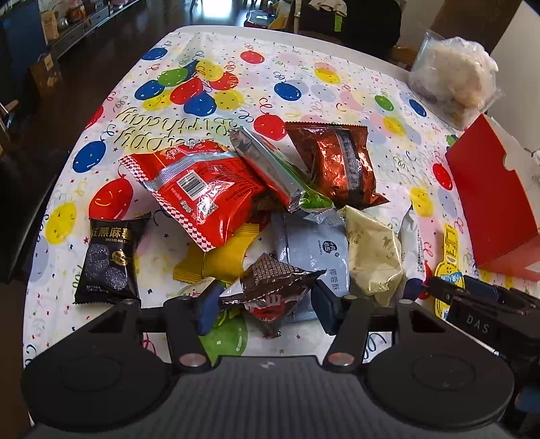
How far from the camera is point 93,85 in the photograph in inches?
50.88

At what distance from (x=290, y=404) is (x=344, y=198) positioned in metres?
0.180

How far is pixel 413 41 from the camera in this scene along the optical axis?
146.9 cm

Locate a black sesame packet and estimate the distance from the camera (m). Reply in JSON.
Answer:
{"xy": [110, 260], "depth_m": 0.153}

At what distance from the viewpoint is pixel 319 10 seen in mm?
1262

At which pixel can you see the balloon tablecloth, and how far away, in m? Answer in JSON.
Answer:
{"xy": [304, 78], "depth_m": 0.348}

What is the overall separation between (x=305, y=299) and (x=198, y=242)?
86mm

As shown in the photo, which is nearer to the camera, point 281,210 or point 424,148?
point 281,210

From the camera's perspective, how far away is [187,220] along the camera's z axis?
146 millimetres

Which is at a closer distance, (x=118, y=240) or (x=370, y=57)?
(x=118, y=240)

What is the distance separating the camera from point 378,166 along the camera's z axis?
0.285 m

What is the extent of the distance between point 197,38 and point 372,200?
1.360ft

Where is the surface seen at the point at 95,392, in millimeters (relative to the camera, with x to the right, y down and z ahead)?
(-40, 39, 39)

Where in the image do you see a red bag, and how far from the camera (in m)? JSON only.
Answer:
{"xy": [203, 189], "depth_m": 0.160}

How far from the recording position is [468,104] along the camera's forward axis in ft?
1.168

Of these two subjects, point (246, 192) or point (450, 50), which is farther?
point (450, 50)

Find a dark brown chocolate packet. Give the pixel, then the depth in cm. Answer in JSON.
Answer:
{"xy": [273, 287], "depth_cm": 14.0}

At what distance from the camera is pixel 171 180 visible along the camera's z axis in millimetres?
159

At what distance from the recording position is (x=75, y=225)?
18.3 centimetres

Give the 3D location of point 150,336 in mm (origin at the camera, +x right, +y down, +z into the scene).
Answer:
(-87, 83, 160)

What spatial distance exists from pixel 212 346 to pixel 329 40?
6.662ft

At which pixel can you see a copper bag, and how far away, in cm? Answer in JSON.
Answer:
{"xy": [338, 162], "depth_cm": 20.4}

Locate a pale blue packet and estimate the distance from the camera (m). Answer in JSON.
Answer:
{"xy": [317, 250], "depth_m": 0.191}
